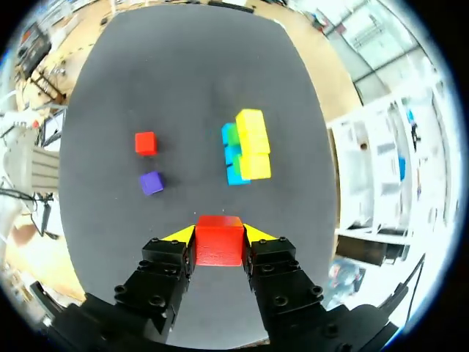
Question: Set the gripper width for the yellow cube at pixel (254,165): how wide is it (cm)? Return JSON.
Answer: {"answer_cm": 4.0}

